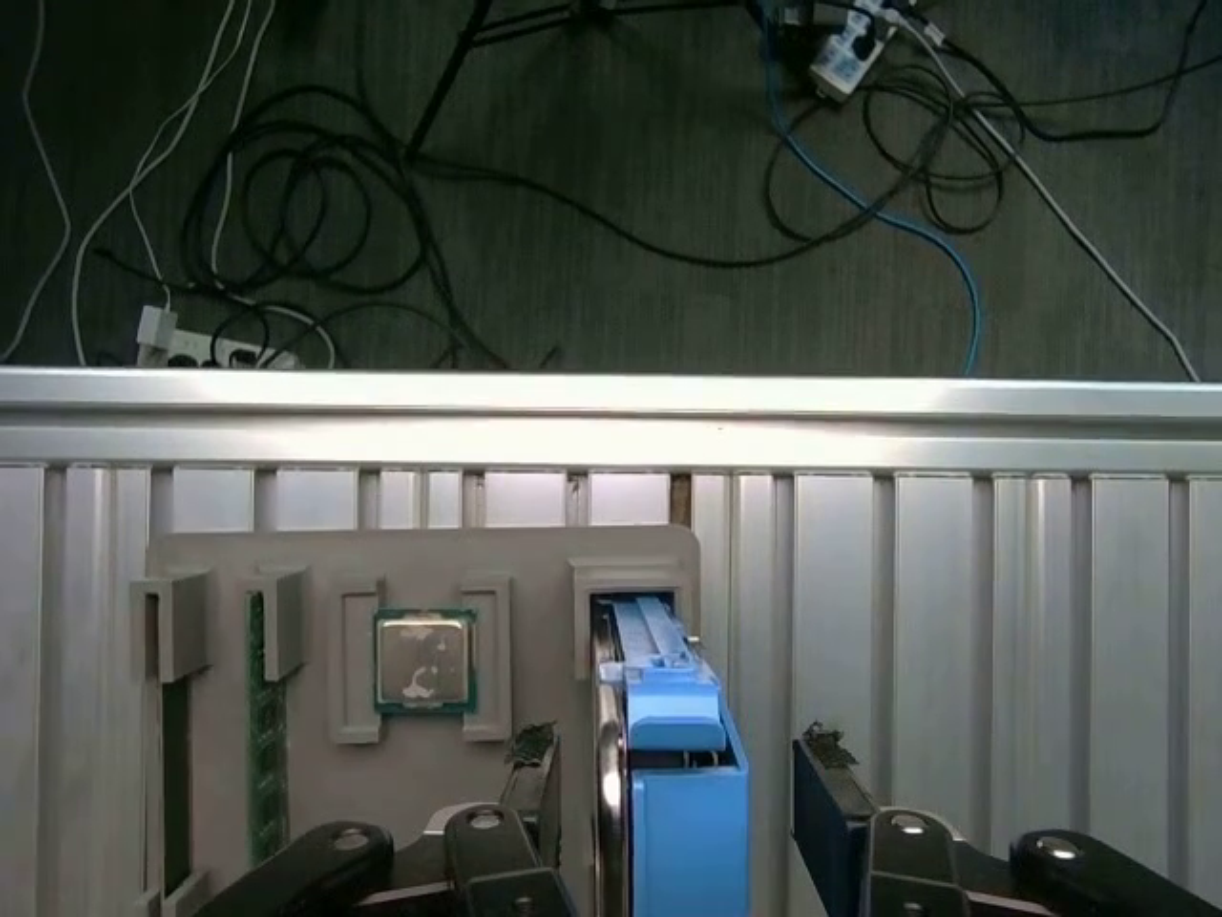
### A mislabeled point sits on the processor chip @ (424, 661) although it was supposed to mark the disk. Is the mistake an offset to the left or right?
left

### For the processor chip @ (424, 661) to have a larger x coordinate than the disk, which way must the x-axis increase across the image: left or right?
left

